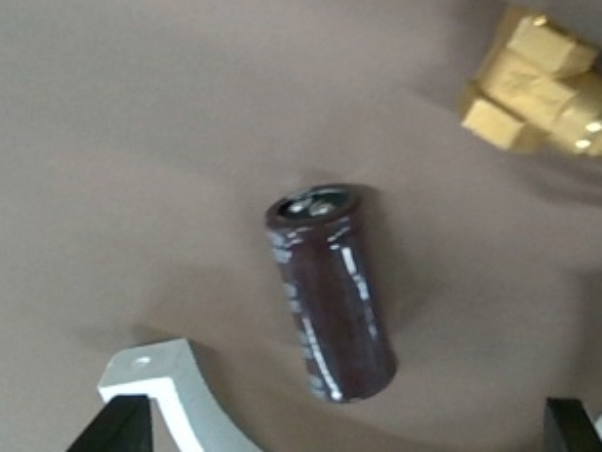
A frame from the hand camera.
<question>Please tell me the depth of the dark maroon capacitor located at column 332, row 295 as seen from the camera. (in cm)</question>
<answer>22</answer>
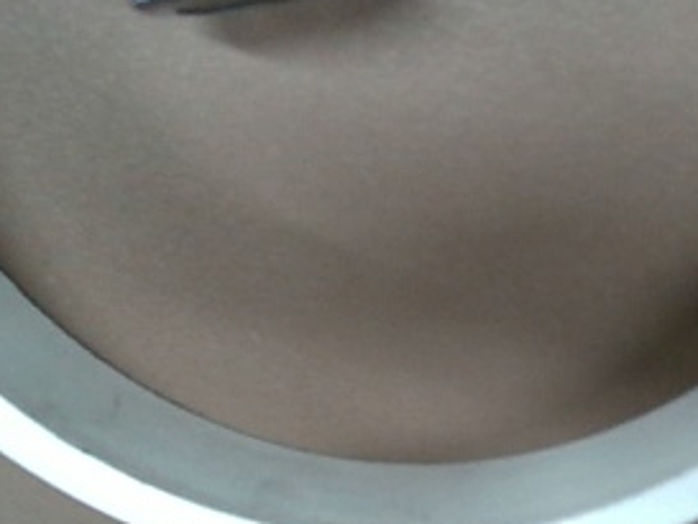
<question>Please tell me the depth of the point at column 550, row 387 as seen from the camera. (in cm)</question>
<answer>14</answer>
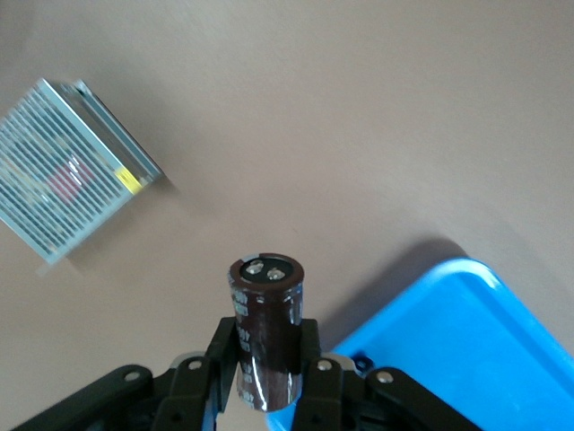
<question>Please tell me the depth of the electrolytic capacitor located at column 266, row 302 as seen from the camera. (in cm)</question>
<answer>13</answer>
